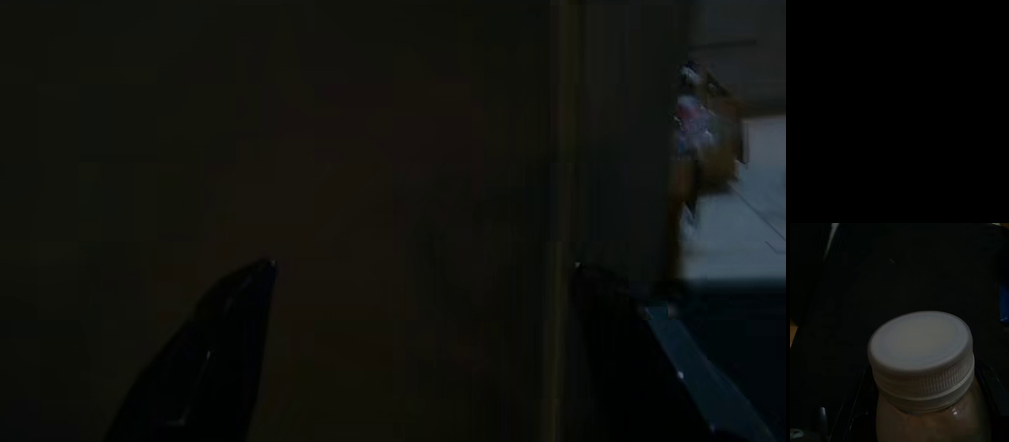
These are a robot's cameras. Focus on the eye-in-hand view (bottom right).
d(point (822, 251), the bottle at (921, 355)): 0.803 meters
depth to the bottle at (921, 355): 0.059 meters
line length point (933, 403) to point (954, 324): 0.031 meters
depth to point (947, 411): 0.063 meters
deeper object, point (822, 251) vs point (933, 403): point (822, 251)
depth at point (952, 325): 0.071 meters
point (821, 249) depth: 0.723 meters
